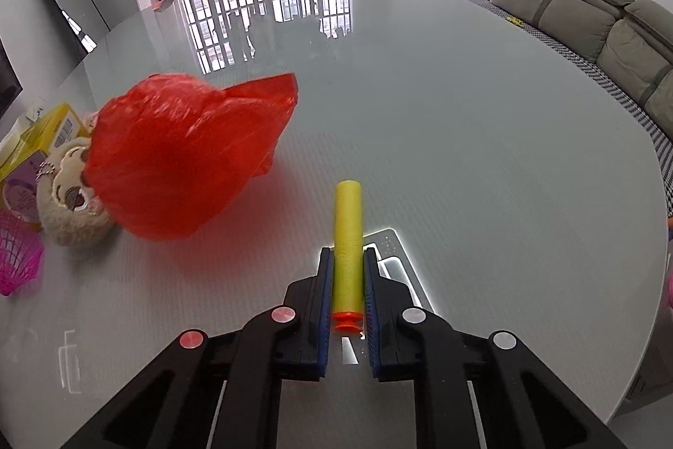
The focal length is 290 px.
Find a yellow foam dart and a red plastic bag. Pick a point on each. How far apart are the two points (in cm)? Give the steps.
Yellow foam dart: at (348, 243), depth ≈ 12.0 cm
Red plastic bag: at (183, 152), depth ≈ 9.0 cm
Offset in the image plane ≈ 6.7 cm
Depth offset = 12.0 - 9.0 = 3.0 cm
Distance = √(offset in the image plane² + depth offset²) = √(6.7² + 3.0²) = 7.3 cm
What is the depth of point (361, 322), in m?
0.097
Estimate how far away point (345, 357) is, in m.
0.108
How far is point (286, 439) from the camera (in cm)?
8.5
